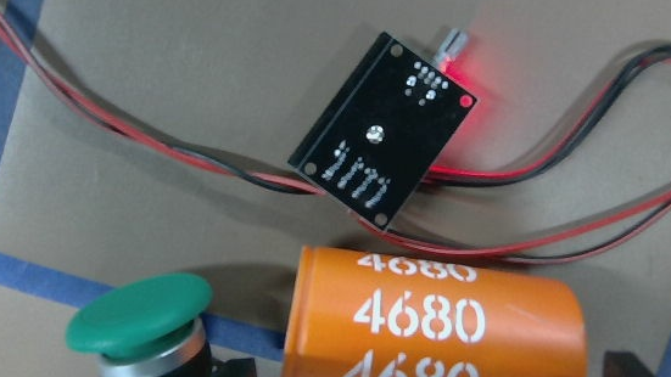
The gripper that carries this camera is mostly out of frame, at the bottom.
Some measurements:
the orange cylinder lateral position vs fingertips (centimeters; count right as positive): -0.8
hand-cam up/down offset from the gripper's centerline to the orange cylinder (centimeters; count down as positive): -1.5
